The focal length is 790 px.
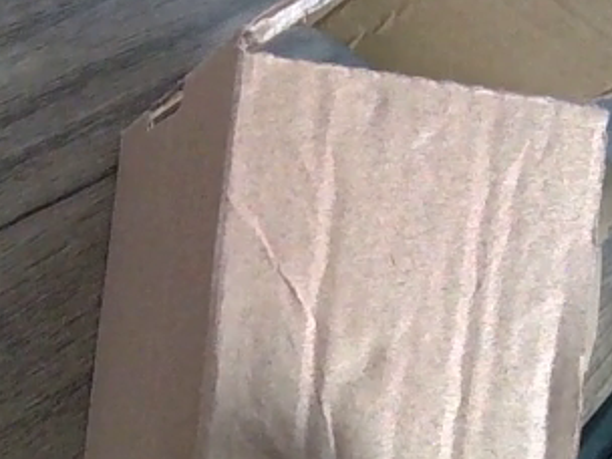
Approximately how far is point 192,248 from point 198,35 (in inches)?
4.08

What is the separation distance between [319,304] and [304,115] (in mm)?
23

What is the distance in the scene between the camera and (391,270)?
0.101 m

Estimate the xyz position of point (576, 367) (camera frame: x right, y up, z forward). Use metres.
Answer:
(0.037, -0.019, 0.114)

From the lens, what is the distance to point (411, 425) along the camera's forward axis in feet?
0.334

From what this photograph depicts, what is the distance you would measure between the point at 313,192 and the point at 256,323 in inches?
0.69

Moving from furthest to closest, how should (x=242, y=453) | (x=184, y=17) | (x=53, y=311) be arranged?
(x=184, y=17)
(x=53, y=311)
(x=242, y=453)

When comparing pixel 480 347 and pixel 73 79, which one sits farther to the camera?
pixel 73 79

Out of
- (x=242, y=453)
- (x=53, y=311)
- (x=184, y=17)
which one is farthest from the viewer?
(x=184, y=17)

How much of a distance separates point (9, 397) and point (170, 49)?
0.294 ft

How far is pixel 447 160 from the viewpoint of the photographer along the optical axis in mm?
104

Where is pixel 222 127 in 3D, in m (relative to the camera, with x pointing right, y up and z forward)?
(-0.011, 0.013, 0.100)

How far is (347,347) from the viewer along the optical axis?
0.324 ft

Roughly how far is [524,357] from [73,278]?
10.4cm

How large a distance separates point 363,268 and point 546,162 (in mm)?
30

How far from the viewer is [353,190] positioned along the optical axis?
3.92 inches

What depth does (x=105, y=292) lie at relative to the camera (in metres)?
0.173

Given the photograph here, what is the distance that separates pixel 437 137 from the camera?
10.3 centimetres

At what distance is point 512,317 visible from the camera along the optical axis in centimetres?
10.8

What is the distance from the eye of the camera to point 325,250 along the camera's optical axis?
98 millimetres

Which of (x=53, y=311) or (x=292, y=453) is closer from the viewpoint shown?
(x=292, y=453)

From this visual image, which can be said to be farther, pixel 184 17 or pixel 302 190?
pixel 184 17

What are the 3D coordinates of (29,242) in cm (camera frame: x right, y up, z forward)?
(-6.0, -0.3, 16.6)
